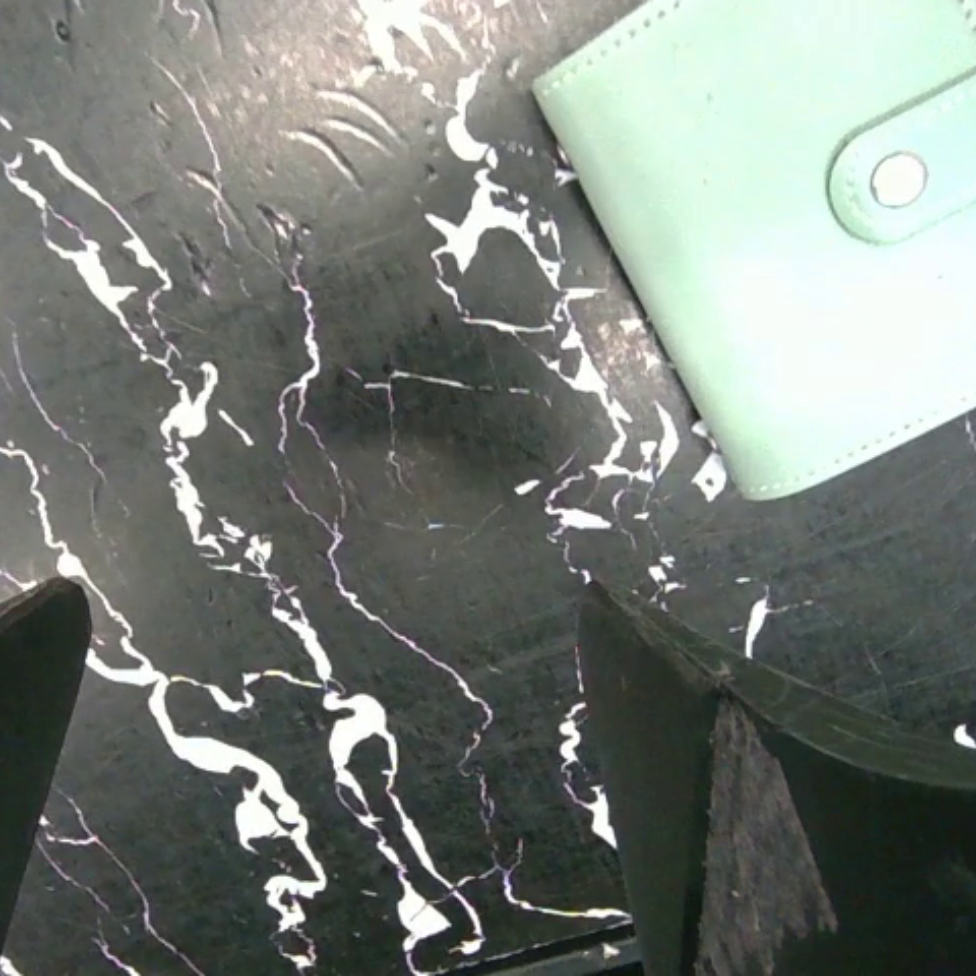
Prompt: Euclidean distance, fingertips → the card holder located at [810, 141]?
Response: 5.0 inches

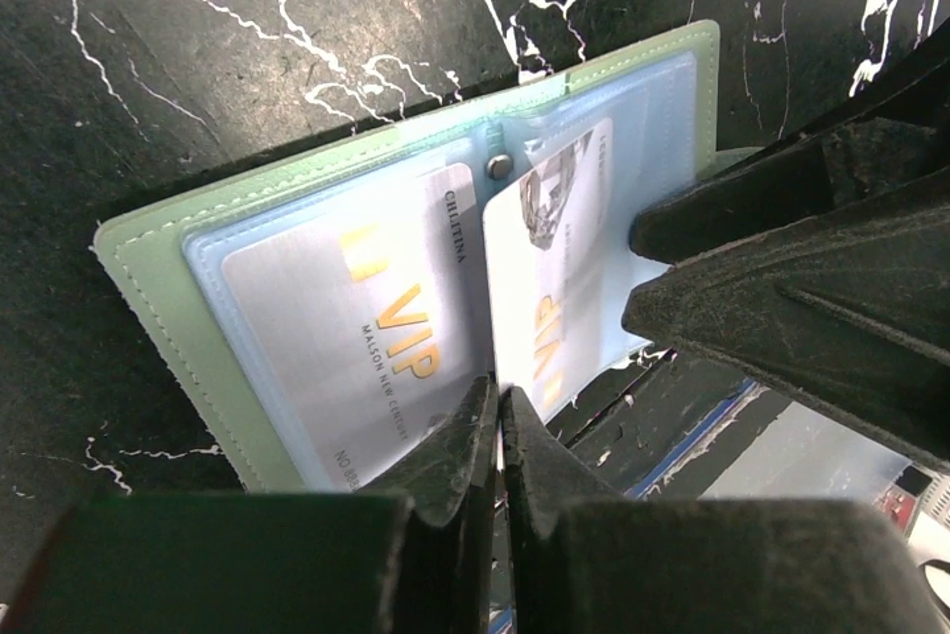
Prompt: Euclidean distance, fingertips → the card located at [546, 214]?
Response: 1.8 inches

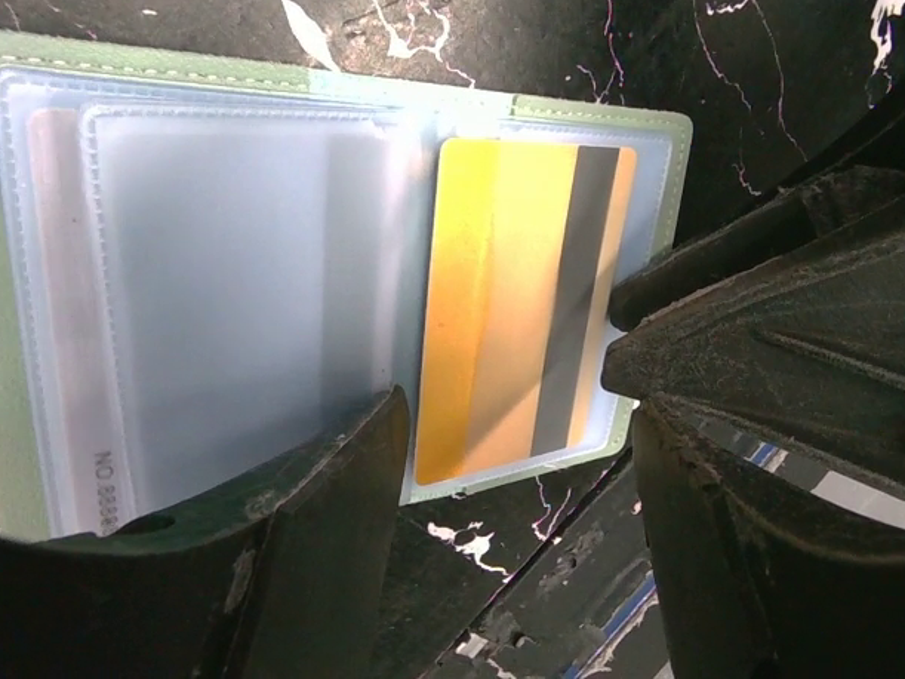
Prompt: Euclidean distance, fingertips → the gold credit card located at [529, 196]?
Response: 1.9 inches

